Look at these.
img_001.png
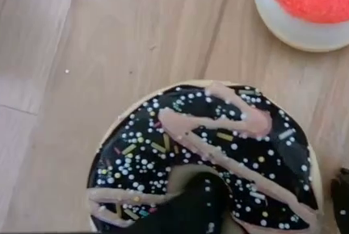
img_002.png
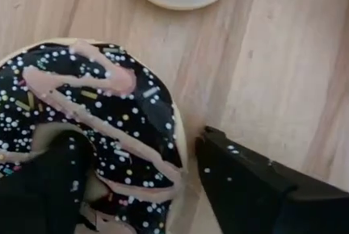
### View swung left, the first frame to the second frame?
no

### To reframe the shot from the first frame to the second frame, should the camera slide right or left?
right

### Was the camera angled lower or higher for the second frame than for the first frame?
lower

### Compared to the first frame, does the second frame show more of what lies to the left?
no

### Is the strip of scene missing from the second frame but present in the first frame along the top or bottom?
top

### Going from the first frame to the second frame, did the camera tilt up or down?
down

